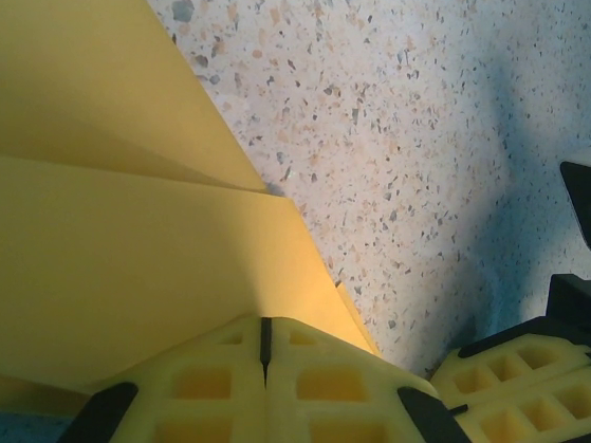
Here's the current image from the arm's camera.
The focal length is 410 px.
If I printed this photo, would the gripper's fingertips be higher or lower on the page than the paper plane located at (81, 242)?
lower
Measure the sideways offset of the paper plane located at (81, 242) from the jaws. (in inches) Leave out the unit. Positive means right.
-1
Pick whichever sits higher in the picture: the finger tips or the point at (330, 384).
the finger tips
